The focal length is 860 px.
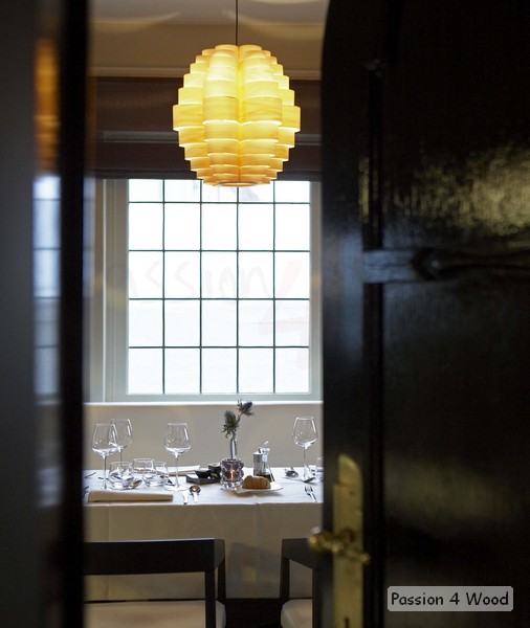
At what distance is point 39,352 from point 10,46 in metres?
0.40

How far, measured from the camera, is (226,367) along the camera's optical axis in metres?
5.91

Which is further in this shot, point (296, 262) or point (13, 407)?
point (296, 262)

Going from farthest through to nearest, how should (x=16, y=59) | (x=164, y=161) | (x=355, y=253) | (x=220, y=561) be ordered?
(x=164, y=161) > (x=220, y=561) > (x=355, y=253) > (x=16, y=59)

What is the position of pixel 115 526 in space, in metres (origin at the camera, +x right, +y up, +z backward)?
(-0.52, -0.75, -3.03)

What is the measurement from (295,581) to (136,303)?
10.2 feet

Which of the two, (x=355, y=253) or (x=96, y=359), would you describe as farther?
(x=96, y=359)

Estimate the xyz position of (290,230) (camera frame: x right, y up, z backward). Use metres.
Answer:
(0.17, 0.57, -5.88)

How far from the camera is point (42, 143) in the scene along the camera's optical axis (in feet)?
3.74

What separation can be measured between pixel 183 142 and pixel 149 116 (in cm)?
195

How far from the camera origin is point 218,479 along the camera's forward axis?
3496 mm

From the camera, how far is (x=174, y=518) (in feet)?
10.0

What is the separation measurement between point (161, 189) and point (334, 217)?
4395 millimetres

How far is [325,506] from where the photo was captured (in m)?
1.54

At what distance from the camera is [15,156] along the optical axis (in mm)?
1117

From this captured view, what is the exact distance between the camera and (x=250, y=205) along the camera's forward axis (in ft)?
19.3

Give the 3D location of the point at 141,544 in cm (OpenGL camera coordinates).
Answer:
(-34, -65, -242)

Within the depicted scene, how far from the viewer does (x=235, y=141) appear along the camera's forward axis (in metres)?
3.28

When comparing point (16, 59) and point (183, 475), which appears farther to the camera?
point (183, 475)

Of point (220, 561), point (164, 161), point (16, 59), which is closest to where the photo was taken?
point (16, 59)

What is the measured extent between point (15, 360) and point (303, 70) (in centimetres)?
442

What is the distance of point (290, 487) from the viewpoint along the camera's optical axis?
134 inches

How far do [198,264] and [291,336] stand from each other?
805 millimetres
